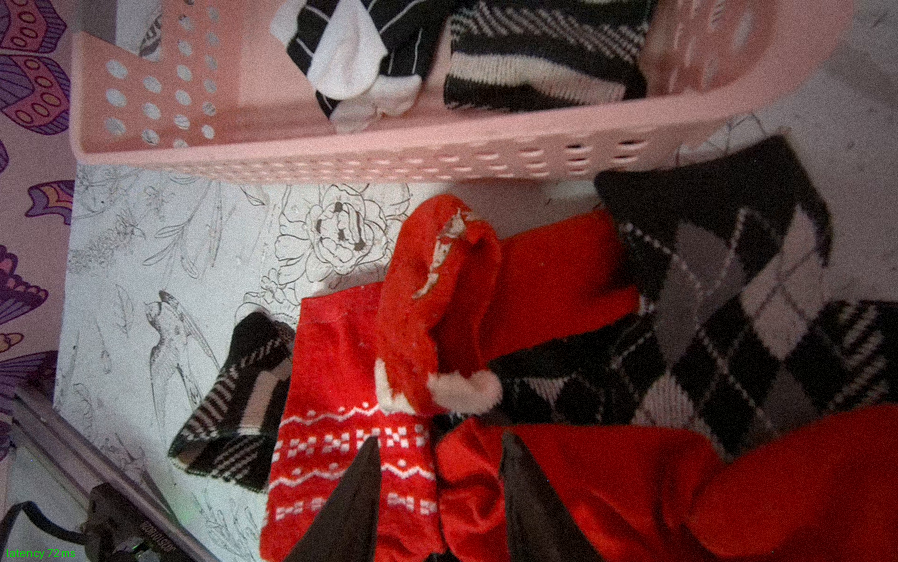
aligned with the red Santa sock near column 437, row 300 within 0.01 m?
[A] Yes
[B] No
B
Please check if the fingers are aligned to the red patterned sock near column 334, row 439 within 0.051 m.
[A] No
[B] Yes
A
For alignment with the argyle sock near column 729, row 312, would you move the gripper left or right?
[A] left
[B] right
B
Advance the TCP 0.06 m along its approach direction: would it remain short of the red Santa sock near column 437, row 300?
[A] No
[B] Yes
A
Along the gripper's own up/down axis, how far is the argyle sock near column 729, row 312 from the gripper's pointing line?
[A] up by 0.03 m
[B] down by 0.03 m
A
